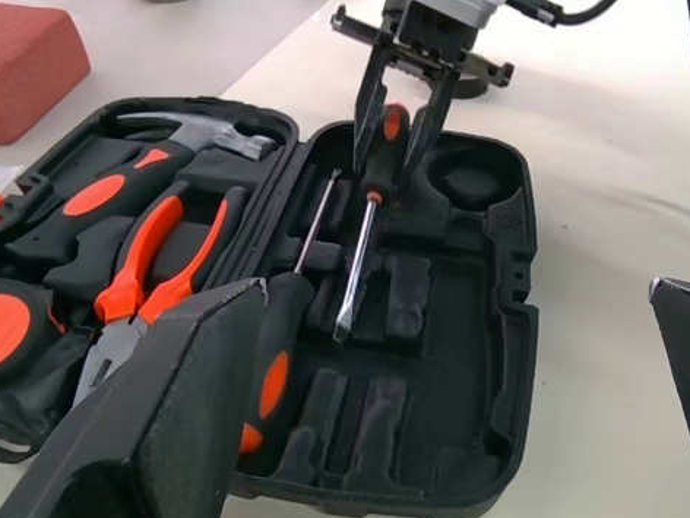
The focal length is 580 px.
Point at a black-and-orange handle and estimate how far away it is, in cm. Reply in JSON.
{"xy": [129, 188], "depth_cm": 32.4}
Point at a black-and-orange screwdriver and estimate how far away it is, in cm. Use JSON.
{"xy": [291, 293], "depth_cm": 27.6}
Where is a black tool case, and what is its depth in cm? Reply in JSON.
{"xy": [408, 414], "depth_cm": 25.2}
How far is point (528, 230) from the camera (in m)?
0.31
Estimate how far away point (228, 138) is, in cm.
37.3
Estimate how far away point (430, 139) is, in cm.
30.6
